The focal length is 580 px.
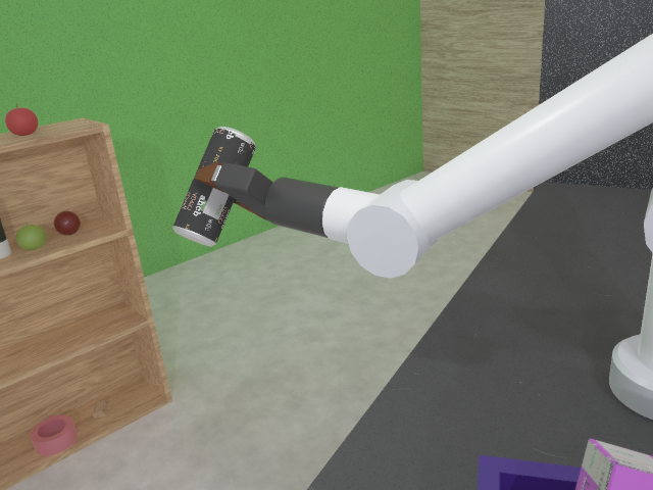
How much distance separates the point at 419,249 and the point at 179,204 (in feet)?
7.748

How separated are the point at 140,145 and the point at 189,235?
2.041m

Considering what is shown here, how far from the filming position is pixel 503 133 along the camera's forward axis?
0.459 metres

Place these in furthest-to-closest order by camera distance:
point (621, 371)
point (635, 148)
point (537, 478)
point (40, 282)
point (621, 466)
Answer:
1. point (40, 282)
2. point (635, 148)
3. point (621, 371)
4. point (537, 478)
5. point (621, 466)

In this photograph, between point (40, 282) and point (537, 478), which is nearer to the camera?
point (537, 478)

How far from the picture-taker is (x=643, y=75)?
0.390 meters

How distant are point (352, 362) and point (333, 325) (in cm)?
25.8

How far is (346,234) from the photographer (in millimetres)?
554

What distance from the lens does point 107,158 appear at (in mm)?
1517

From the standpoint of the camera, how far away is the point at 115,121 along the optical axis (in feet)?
7.984

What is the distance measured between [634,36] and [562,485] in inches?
31.41

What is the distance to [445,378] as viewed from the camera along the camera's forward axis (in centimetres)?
54.4

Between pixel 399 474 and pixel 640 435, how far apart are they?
19.5cm

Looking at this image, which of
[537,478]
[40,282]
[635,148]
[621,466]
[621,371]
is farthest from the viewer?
[40,282]

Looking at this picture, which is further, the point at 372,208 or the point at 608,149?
the point at 608,149

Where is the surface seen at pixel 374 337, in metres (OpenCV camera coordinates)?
(0.173, 0.330, 2.063)

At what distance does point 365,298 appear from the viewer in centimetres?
233.1

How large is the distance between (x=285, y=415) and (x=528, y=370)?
4.168 feet

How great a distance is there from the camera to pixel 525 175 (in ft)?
1.480

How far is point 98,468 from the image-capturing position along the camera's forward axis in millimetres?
1580

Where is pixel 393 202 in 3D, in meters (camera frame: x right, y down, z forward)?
(0.059, -0.037, 0.508)

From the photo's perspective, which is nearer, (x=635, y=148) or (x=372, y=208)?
(x=372, y=208)

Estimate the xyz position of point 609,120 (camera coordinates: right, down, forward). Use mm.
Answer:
(201, -88, 409)
